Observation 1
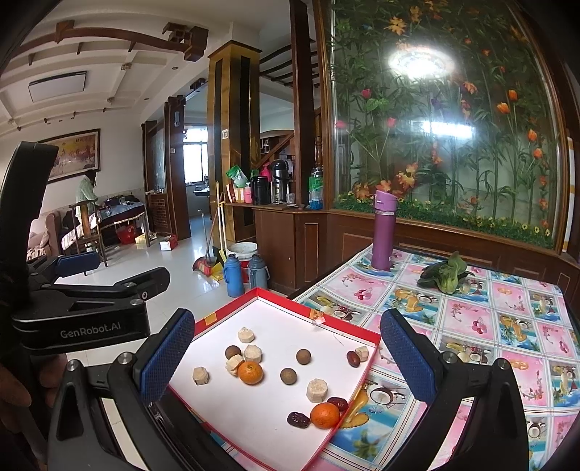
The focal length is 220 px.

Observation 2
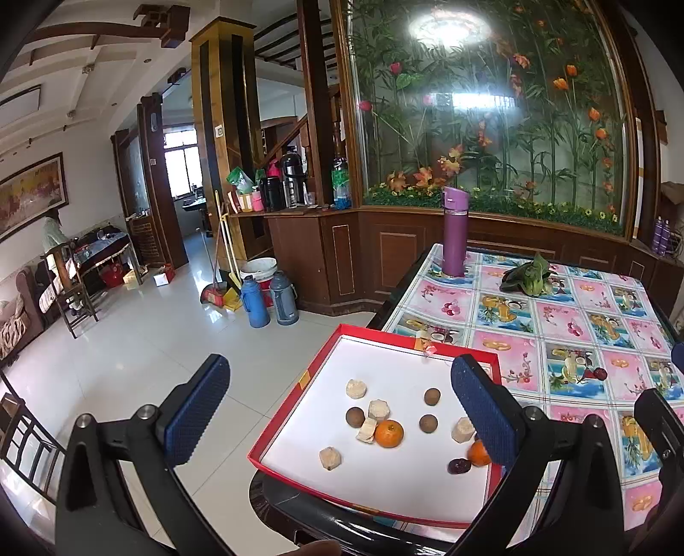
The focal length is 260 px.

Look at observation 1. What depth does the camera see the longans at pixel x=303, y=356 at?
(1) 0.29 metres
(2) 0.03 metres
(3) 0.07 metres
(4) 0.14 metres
(1) 0.29 metres
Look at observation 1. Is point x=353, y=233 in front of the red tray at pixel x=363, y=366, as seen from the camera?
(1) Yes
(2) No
(2) No
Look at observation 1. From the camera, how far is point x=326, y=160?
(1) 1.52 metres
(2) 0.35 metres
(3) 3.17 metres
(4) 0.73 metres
(1) 1.52 metres
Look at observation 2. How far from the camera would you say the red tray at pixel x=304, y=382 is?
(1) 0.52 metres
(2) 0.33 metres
(2) 0.33 metres
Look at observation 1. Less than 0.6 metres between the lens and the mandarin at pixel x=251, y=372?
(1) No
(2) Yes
(2) Yes
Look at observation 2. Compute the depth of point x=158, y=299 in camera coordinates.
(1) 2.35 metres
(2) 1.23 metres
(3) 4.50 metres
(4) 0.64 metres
(1) 2.35 metres
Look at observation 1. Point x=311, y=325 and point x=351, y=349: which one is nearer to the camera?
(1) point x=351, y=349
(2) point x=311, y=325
(1) point x=351, y=349
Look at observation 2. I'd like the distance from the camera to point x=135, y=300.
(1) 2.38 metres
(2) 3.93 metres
(1) 2.38 metres
